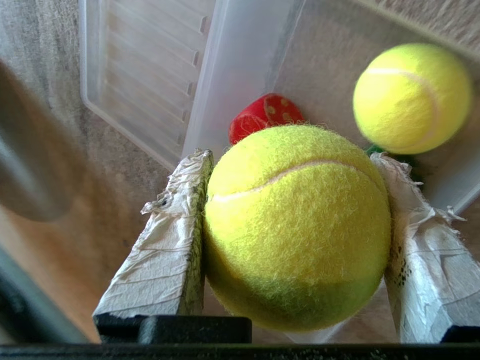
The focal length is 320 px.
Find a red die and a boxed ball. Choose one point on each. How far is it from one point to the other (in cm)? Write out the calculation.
Red die: at (265, 115), depth ≈ 25.6 cm
Boxed ball: at (412, 97), depth ≈ 18.5 cm
Difference across the image ≈ 8.4 cm
Depth difference = 25.6 - 18.5 = 7.1 cm
Distance = sqrt(difference across the image^2 + depth difference^2) = sqrt(8.4^2 + 7.1^2) = 11.0 cm
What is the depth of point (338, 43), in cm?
25.4
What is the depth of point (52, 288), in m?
0.988
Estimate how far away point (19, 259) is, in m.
1.032
